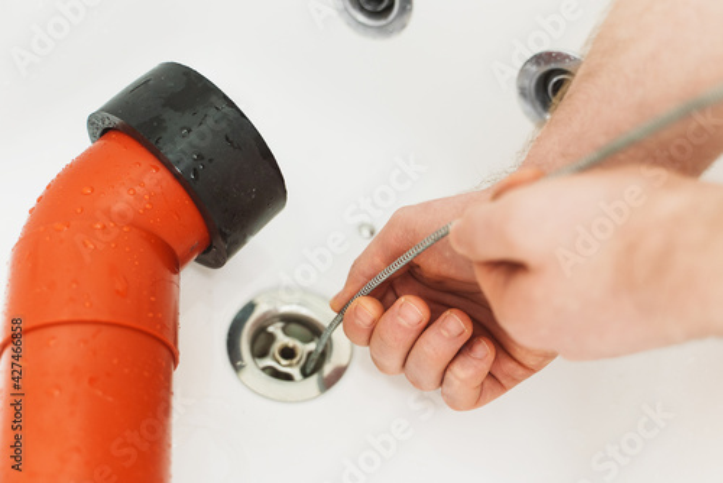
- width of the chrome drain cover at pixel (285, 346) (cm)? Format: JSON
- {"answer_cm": 8.2}
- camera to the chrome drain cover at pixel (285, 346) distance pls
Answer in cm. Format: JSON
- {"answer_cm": 77.9}
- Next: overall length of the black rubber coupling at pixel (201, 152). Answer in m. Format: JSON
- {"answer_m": 0.110}
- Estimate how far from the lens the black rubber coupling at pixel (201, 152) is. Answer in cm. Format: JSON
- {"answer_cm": 65.5}
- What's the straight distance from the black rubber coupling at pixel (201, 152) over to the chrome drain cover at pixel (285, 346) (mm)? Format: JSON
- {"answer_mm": 178}
